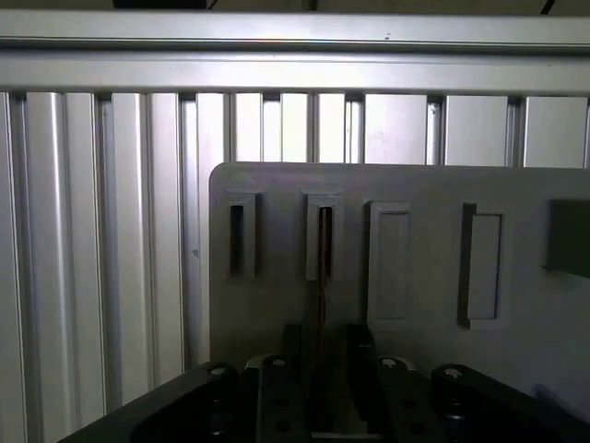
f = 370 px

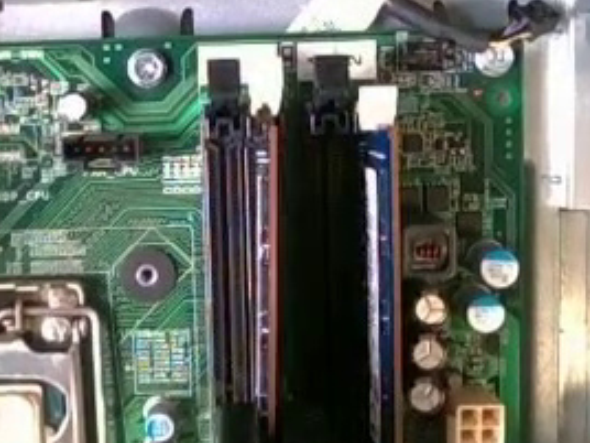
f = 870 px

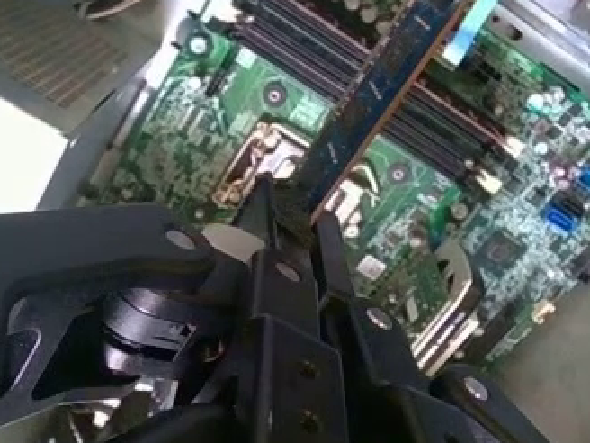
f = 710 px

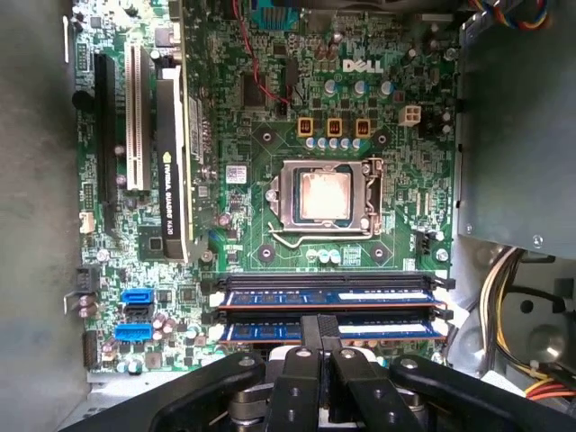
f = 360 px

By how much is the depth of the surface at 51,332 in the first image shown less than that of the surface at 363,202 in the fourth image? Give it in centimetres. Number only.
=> 5.3
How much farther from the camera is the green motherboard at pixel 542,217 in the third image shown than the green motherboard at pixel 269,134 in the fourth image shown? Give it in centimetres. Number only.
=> 14.7
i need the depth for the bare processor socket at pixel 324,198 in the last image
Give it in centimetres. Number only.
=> 22.9
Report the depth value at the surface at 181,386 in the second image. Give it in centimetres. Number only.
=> 18.8
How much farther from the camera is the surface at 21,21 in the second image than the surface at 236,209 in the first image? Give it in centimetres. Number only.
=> 2.5
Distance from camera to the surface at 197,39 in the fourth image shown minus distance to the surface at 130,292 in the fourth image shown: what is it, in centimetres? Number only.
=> -5.0
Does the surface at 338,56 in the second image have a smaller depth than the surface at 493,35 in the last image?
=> Yes
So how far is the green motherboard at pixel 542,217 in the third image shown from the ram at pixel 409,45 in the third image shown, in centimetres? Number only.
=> 25.3
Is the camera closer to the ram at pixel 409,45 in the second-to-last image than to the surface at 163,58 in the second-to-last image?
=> Yes
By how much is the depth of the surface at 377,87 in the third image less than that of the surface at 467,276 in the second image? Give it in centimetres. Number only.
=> 3.4
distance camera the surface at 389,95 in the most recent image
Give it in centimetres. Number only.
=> 23.1
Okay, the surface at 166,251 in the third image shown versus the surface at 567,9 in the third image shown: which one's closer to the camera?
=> surface at 166,251 in the third image shown
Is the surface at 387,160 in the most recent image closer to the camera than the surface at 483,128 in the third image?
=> Yes
